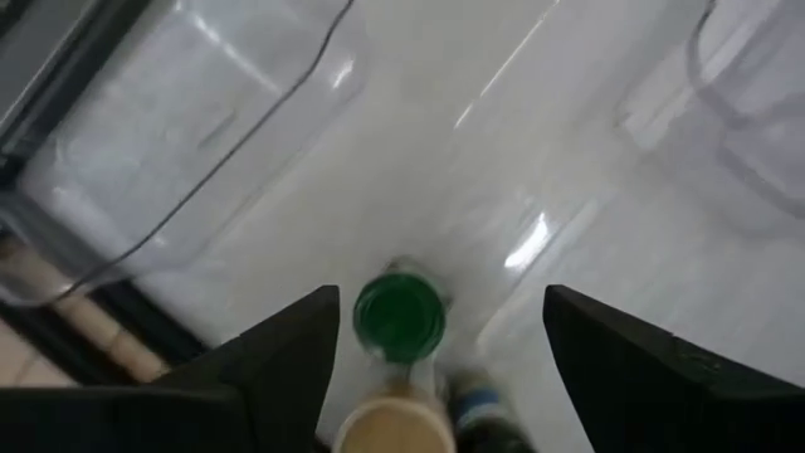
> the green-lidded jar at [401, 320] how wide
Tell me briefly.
I'd put it at 4.5 cm.
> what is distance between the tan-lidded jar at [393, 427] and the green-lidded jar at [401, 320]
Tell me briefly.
approx 5.0 cm
